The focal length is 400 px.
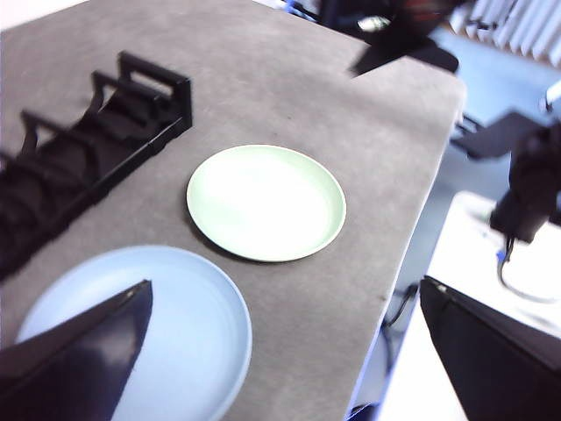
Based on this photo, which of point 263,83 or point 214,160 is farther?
point 263,83

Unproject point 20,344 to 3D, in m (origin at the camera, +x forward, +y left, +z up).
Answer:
(0.090, 0.060, -0.030)

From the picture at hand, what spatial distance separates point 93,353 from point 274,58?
775 mm

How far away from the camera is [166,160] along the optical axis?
0.552m

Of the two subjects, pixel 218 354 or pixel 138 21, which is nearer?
pixel 218 354

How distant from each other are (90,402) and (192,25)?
2.845 feet

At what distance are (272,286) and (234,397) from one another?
4.80 inches

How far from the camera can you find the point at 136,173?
0.526m

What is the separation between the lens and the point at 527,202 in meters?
0.495

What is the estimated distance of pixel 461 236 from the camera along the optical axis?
54.3 centimetres

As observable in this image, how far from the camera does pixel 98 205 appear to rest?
0.481 metres

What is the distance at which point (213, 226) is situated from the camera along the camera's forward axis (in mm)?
486

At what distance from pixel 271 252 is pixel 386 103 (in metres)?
0.415

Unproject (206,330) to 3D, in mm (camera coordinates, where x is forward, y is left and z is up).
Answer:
(393, 80, -117)

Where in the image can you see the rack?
[83,145]

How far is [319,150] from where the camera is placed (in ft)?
2.030

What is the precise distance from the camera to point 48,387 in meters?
0.082

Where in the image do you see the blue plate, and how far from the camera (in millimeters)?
(181, 330), 389 millimeters

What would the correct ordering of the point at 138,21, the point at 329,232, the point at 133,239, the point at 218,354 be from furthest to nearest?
the point at 138,21
the point at 329,232
the point at 133,239
the point at 218,354
